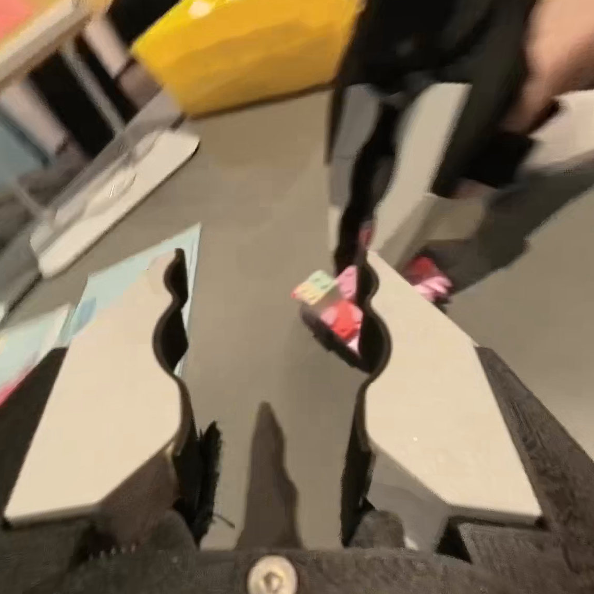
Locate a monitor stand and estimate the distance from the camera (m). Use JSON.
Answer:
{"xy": [123, 193], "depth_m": 0.480}

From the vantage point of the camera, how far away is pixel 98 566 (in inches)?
1.97

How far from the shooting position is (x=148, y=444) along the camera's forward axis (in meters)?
0.070

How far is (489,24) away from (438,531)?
16.7cm

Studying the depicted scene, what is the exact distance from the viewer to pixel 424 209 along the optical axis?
17.5cm

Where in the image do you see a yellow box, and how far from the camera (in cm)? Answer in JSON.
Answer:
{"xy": [248, 36], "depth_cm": 42.1}

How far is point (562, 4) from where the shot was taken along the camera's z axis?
0.170 meters

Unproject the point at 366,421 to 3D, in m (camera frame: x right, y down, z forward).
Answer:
(0.012, 0.022, 0.076)

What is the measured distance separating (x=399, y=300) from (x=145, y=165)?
19.04 inches

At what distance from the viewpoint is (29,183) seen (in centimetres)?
367.4

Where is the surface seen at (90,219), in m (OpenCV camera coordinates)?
(-0.241, -0.090, 0.475)

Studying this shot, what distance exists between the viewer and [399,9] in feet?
0.588

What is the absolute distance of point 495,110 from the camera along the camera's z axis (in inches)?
6.06

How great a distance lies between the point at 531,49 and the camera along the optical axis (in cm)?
16.8
